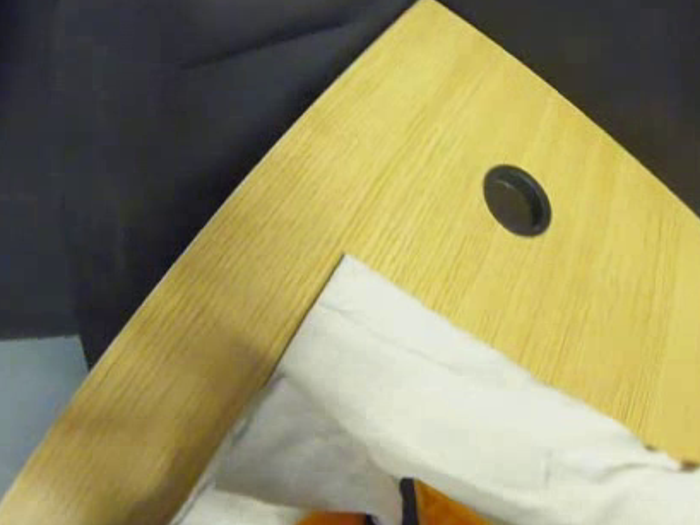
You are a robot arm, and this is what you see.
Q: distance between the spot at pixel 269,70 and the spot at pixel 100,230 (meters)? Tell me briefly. Roughly 0.24 m in a straight line.
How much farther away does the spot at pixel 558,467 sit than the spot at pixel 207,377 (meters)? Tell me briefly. I'd say 0.05 m.
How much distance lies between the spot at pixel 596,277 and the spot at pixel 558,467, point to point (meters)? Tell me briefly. ~0.15 m
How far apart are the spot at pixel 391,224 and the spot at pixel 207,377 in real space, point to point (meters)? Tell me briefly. Roughly 0.13 m.
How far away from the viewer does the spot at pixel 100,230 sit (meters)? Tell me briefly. I'd say 0.47 m.
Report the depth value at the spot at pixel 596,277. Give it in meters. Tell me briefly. The spot at pixel 596,277 sits about 0.34 m away.
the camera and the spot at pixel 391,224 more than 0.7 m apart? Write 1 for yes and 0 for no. 0
